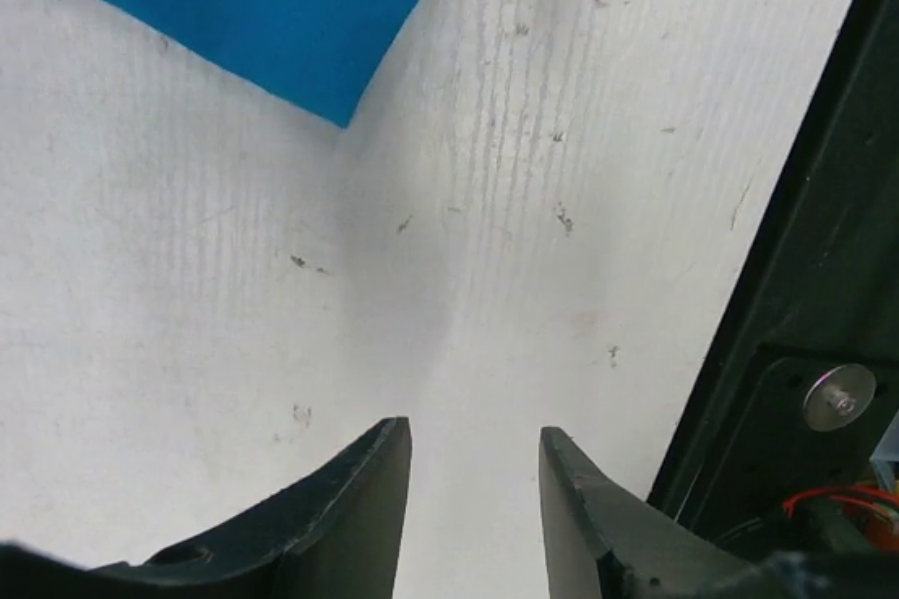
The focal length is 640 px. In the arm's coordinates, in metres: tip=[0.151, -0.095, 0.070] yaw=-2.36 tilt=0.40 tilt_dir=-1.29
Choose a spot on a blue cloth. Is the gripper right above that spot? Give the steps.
Blue cloth: at (307, 33)
Going straight down, the gripper lands at: (441, 323)
Error right in the picture ≈ -0.030 m
Error up in the picture ≈ 0.082 m
Picture right, in the arm's axes = (cos(yaw), sin(yaw)) = (cos(-2.36), sin(-2.36)) = (-0.710, -0.704)
Picture up, in the arm's axes = (-sin(yaw), cos(yaw)) = (0.704, -0.710)
Move = error right · picture right + error up · picture up = -0.030 · (-0.710, -0.704) + 0.082 · (0.704, -0.710) = (0.079, -0.037) m
Goal = tip + move = (0.151, -0.095) + (0.079, -0.037) = (0.230, -0.132) m
Distance to move = √(0.079² + (-0.037)²) = 0.087 m
Lined up (within 0.02 m)? 0.087 ≥ 0.02, so no
